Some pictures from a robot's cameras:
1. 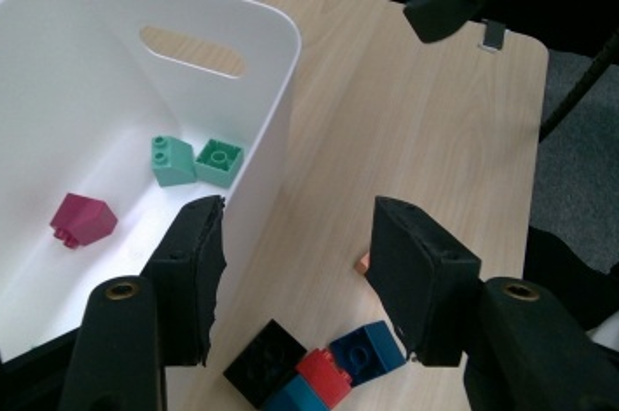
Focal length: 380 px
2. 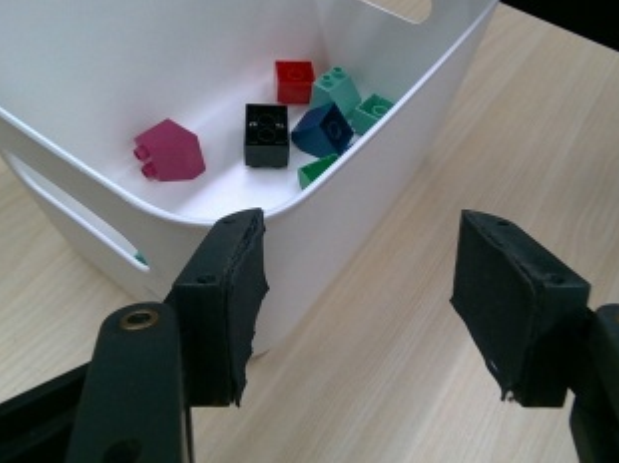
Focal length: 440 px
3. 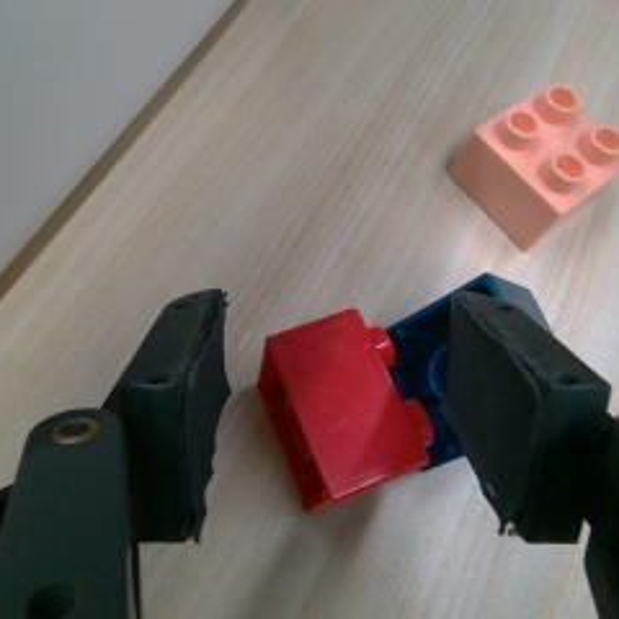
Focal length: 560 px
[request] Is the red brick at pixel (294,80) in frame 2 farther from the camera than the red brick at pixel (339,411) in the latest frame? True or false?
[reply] true
